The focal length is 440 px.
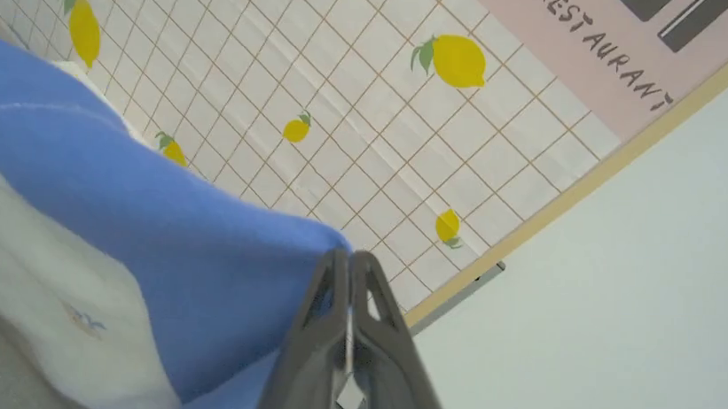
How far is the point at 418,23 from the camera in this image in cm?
49.1

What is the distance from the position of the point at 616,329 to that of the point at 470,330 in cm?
21.6

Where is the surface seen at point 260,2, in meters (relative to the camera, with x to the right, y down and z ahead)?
(-0.128, -0.250, 0.541)

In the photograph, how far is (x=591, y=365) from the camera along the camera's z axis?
0.707 m

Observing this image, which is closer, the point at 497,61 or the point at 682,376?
the point at 497,61

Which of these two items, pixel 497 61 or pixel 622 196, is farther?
pixel 622 196

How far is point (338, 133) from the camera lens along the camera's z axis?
1.823ft

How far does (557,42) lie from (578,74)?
0.128ft

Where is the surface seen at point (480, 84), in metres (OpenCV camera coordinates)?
(0.125, -0.129, 0.488)

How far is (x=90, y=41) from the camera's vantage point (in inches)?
25.47

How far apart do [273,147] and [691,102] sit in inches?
18.17

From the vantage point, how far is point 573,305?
2.261 ft

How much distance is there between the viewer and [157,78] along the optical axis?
2.051 ft

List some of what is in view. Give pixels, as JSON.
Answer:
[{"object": "garment", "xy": [58, 196]}]

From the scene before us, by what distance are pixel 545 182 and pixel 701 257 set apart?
30.2 centimetres

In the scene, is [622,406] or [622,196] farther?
[622,406]

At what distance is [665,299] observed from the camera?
0.644 metres

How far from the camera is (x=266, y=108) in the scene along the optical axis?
1.903 ft
